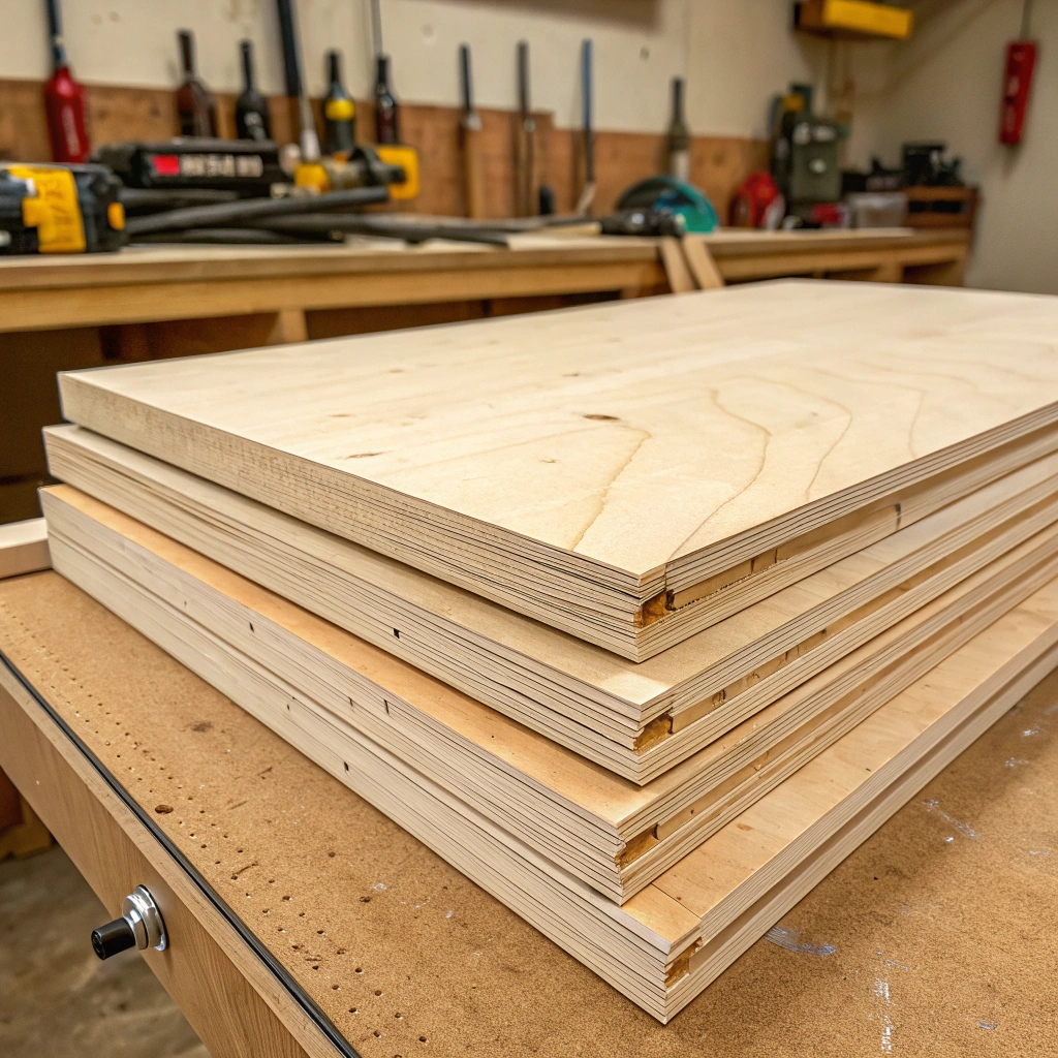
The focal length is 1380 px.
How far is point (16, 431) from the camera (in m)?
2.01
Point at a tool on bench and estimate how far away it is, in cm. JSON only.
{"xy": [195, 165], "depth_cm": 177.4}
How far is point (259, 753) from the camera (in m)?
1.07
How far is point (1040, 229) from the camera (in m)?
3.08
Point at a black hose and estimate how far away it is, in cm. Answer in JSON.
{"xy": [254, 211], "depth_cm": 174.7}
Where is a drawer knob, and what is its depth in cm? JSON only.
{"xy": [132, 927], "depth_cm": 102.1}
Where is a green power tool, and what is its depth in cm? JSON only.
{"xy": [672, 203], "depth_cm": 242.5}
